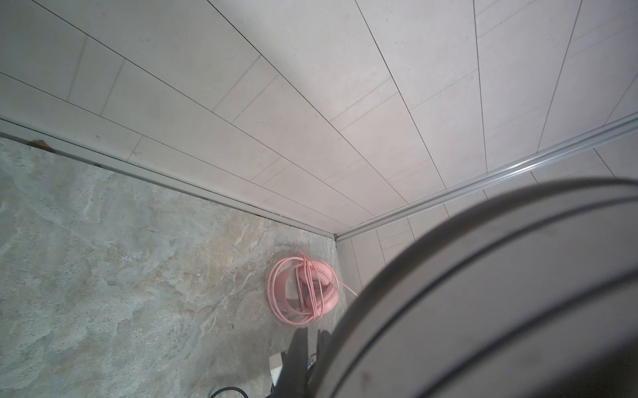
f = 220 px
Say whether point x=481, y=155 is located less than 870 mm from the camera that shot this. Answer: yes
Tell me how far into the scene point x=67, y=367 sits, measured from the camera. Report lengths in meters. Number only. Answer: 0.290
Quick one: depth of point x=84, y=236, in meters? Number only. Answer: 0.348
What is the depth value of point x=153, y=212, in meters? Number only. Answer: 0.441
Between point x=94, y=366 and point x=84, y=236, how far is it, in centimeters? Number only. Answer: 17.9
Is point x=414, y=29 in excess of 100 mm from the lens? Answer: yes
